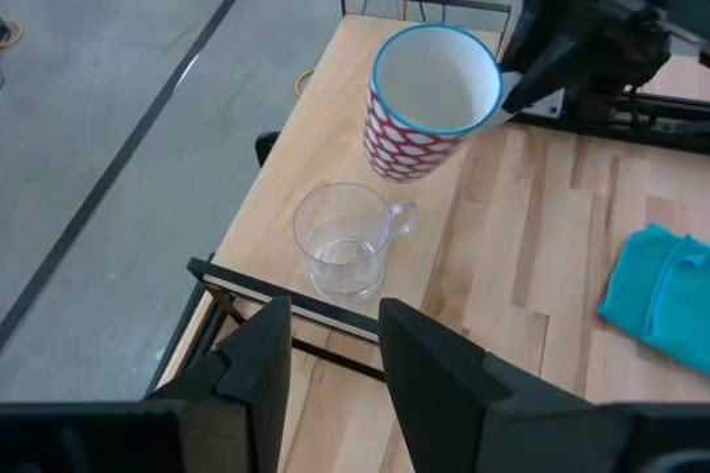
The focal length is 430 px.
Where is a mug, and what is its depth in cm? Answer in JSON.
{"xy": [441, 86], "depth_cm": 31.1}
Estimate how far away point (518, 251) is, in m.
0.524
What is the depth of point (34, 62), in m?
2.407
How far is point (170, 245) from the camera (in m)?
1.662
